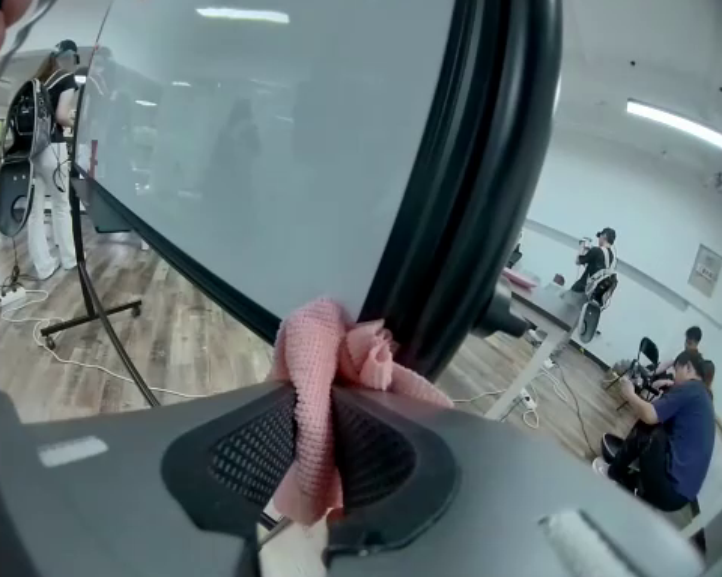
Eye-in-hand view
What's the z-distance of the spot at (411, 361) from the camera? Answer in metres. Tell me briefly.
0.137 m from the camera.
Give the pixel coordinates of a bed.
No bed in view, so I can't say.
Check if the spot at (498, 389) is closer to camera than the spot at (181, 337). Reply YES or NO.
NO
